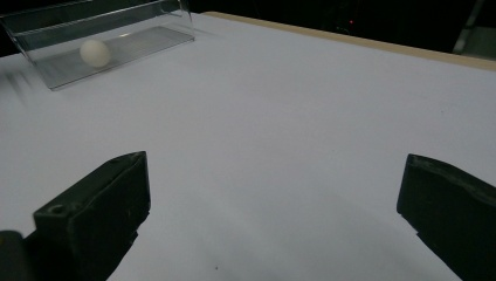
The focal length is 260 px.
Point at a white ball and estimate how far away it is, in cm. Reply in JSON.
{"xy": [94, 50], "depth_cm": 37.1}
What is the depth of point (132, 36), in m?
0.412
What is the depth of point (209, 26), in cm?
54.3
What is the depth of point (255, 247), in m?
0.163
